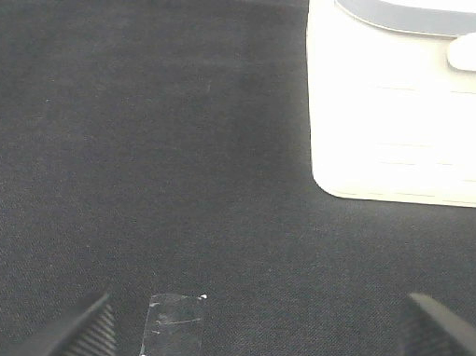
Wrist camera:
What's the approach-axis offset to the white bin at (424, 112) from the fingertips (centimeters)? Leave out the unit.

27.8

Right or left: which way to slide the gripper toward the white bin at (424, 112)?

right

